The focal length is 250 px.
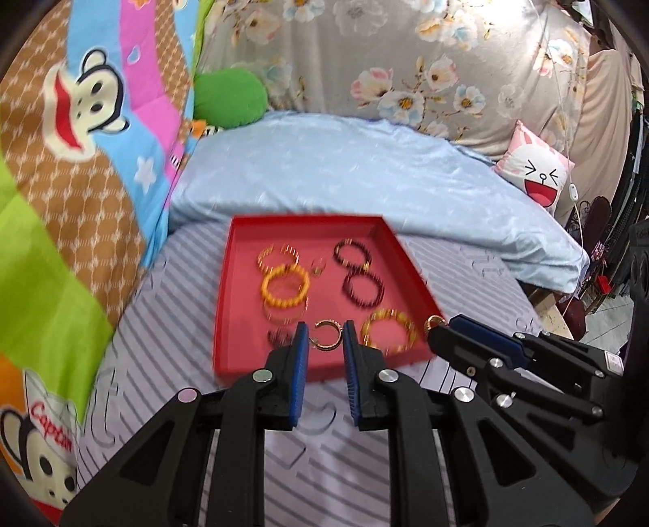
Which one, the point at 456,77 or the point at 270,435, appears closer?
the point at 270,435

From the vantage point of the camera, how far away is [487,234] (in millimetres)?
466

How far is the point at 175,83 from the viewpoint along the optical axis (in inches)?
15.27

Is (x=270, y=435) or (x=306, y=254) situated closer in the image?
(x=270, y=435)

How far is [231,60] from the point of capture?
0.748m

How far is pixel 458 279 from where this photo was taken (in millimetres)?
375

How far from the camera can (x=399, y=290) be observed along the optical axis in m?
0.341

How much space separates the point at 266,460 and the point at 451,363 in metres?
0.181

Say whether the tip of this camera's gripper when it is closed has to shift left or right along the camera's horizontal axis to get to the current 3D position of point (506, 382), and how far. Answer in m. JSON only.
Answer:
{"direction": "right", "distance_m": 0.075}

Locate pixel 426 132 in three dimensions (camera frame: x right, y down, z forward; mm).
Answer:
(503, -649, 1039)

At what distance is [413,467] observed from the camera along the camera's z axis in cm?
4.0

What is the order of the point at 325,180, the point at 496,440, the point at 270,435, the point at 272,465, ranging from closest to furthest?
the point at 496,440
the point at 272,465
the point at 270,435
the point at 325,180

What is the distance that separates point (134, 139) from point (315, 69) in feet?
2.818

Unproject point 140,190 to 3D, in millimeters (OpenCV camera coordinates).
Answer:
(-288, -114, 302)

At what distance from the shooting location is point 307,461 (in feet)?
0.567

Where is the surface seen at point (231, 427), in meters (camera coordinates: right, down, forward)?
(-0.025, 0.044, 0.053)

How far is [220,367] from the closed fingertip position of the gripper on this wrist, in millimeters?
133

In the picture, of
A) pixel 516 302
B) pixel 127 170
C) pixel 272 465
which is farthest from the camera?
pixel 516 302

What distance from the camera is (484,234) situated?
46.4 centimetres

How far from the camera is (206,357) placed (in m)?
0.235

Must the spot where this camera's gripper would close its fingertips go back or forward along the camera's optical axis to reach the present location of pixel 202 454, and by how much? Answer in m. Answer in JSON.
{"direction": "back", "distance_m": 0.078}

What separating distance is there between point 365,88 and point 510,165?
754mm

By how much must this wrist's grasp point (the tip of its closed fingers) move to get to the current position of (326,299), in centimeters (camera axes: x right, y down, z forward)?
(0.3, 1.1, 18.9)

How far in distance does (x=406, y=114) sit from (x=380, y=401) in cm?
122.6

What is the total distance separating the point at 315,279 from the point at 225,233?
180 mm

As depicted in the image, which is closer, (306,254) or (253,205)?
(306,254)

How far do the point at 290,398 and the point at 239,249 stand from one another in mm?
326
